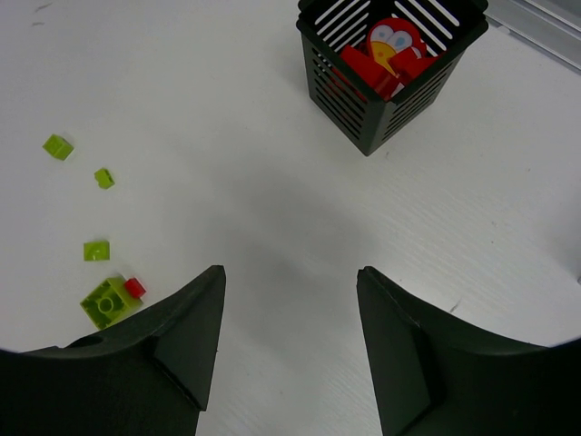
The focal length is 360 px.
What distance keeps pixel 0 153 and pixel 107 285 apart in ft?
0.587

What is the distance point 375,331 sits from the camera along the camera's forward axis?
0.386ft

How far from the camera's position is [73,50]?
340 mm

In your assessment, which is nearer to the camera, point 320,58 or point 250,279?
point 320,58

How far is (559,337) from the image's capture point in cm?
27.0

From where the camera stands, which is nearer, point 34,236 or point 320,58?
point 320,58

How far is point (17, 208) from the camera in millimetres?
327

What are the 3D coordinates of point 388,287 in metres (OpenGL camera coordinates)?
(0.030, -0.021, -0.116)

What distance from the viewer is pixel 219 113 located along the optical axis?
0.318 metres

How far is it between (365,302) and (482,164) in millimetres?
215

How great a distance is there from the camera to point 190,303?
3.98 inches

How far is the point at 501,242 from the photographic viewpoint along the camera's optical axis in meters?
0.282

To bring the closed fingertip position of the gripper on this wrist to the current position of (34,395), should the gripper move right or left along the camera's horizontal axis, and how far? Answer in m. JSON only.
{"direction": "left", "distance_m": 0.031}

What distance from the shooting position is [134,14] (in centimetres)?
33.8

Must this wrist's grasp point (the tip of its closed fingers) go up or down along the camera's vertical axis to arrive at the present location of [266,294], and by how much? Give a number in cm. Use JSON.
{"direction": "down", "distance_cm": 3.8}

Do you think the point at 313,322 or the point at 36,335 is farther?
the point at 36,335

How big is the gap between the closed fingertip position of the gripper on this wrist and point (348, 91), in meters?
0.135

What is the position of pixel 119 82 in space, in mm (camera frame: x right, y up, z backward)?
(-166, 131, -331)

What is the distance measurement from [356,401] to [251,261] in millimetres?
139

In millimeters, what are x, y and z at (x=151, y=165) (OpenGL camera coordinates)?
(-131, 51, -319)

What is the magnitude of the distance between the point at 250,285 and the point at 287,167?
0.104 m

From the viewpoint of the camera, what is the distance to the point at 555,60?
11.58 inches

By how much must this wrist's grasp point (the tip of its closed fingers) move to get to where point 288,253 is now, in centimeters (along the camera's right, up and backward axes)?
(-0.5, -0.5, -14.9)

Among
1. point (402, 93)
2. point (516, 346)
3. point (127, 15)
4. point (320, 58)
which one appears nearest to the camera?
point (516, 346)

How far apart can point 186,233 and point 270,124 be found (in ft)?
0.391

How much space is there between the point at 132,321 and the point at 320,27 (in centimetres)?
21.6

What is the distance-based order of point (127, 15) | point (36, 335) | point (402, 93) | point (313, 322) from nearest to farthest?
point (402, 93) → point (313, 322) → point (36, 335) → point (127, 15)
